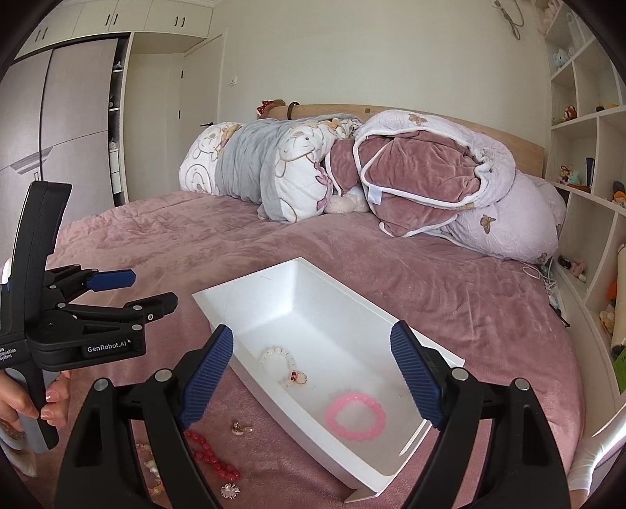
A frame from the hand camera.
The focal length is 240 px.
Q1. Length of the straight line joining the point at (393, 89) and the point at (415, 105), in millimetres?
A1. 162 millimetres.

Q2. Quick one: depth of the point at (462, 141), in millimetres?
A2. 652 millimetres.

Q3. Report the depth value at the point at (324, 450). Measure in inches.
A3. 5.4 inches.

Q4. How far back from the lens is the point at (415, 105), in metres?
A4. 1.036 metres.

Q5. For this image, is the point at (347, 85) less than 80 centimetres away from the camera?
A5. No.

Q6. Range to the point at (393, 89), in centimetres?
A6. 105.5 centimetres.

